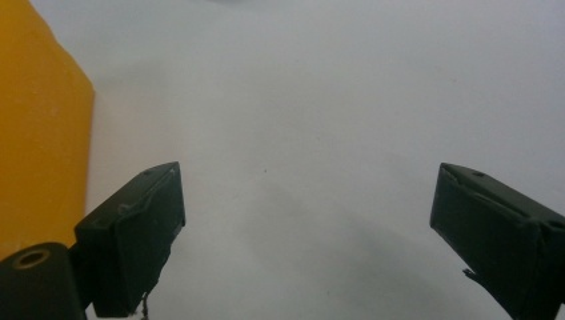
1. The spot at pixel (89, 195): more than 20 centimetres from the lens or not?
Nope.
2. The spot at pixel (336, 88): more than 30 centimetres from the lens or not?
Nope.
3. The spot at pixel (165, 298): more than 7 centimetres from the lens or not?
Yep.
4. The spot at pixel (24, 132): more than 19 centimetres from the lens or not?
Nope.
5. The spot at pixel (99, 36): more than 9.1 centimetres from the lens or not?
Yep.
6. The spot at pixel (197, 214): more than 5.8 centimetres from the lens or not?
Yep.
